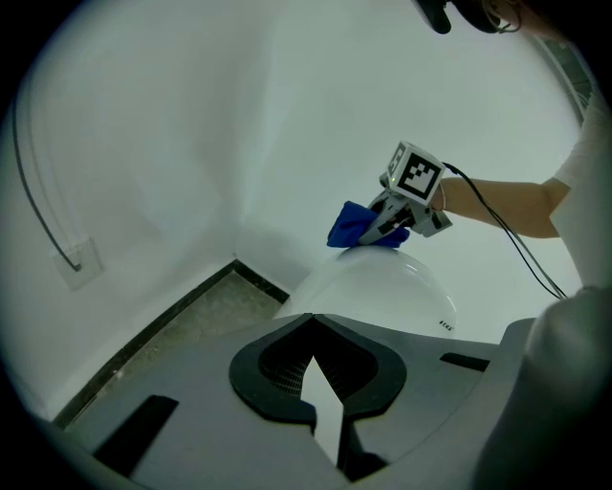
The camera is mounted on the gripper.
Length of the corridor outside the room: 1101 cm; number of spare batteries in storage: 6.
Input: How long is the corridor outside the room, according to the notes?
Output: The corridor outside the room is 1101 cm long.
Input: From the camera's point of view, is the spot at pixel (303, 213) more than 310 mm away? Answer yes or no.
Output: Yes
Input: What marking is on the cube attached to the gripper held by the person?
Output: It has a black and white square marker pattern, like a blocky code.
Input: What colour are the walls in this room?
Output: White or pale grey.
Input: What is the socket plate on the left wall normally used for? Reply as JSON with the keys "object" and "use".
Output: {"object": "wall socket plate", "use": "plugging in a cable to connect a device"}
Input: Tell me if the blue cloth at (354, 227) is farther away than the spot at pixel (288, 144). Answer yes or no.
Output: No
Input: How far from the blue cloth at (354, 227) is the spot at pixel (303, 213)? Give it in millimetres.
Output: 343 mm
